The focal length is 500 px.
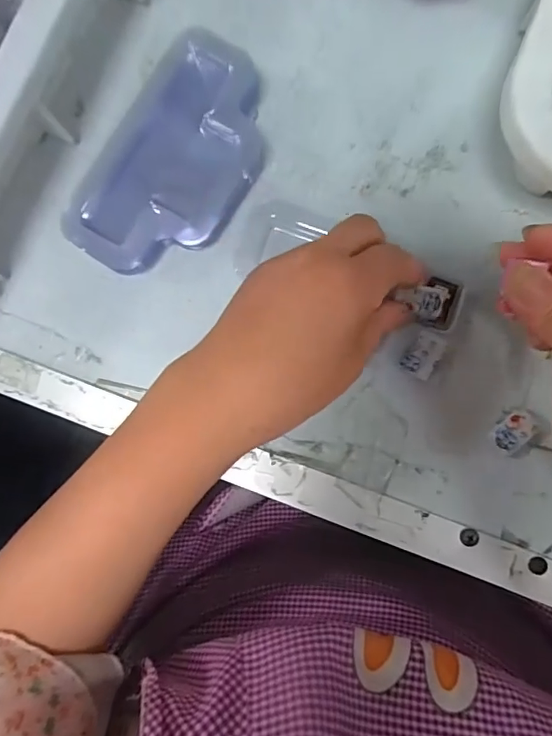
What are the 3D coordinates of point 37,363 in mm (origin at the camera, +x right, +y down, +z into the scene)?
(-145, -3, 305)

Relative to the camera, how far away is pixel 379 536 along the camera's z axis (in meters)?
0.285

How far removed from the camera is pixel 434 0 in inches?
12.09

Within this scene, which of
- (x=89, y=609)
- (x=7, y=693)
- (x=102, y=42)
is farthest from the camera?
(x=102, y=42)

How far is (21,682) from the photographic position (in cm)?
21.7

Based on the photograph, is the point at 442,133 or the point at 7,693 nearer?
the point at 7,693

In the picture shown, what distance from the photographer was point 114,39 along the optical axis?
0.319 m

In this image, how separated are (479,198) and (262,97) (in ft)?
0.475

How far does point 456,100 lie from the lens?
300 mm

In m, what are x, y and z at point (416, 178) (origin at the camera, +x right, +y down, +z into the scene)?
(0.084, -0.113, 0.300)

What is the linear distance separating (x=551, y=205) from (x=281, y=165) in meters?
0.161

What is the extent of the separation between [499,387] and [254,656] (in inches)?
7.55

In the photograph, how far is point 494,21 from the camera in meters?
0.301

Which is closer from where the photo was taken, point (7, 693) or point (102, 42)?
point (7, 693)

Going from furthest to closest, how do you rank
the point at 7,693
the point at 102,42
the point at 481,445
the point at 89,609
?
the point at 102,42
the point at 481,445
the point at 89,609
the point at 7,693

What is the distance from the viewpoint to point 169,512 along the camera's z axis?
0.234m

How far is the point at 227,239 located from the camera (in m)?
0.305

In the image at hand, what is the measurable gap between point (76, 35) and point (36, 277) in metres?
0.154

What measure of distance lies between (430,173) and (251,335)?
0.166m

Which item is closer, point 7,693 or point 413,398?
point 7,693

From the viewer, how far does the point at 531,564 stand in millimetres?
281

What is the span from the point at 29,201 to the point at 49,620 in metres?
0.241

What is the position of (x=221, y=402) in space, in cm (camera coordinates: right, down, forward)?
(-2.3, 1.5, 21.1)
